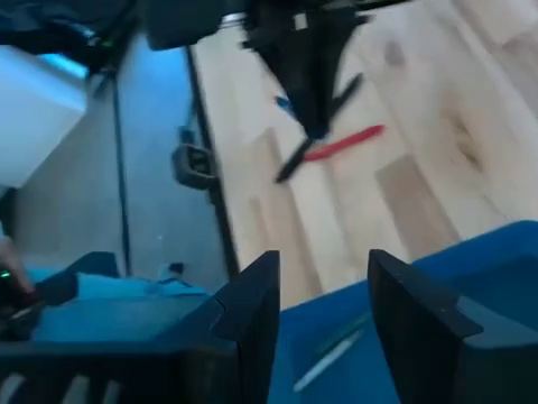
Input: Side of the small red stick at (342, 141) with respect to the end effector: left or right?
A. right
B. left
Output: A
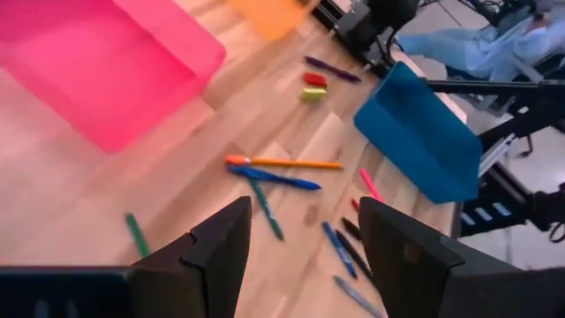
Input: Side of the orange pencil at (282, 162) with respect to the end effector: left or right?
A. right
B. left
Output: B
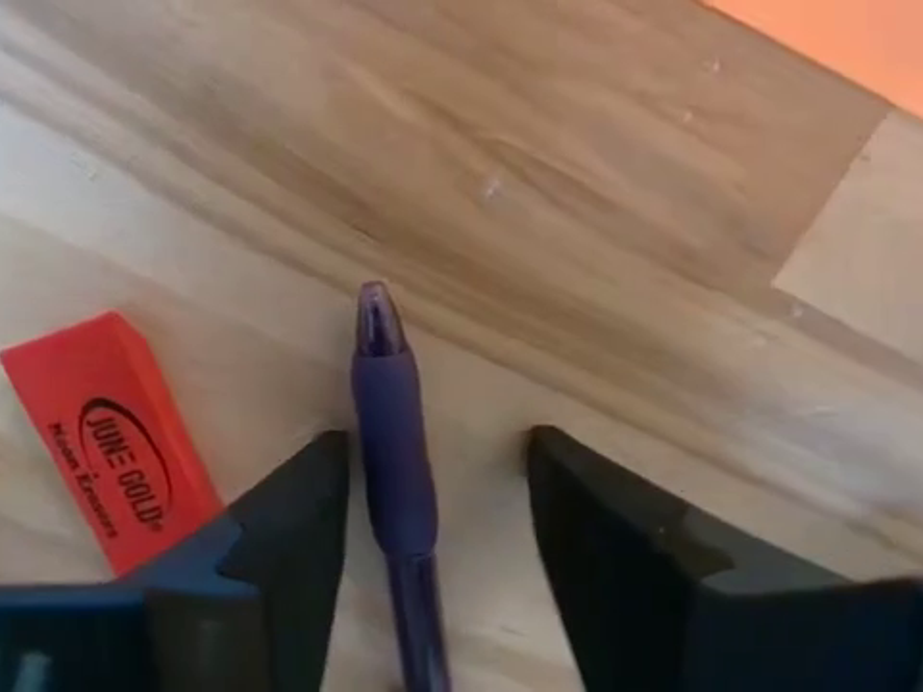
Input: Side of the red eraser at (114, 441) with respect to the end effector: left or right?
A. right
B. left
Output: B
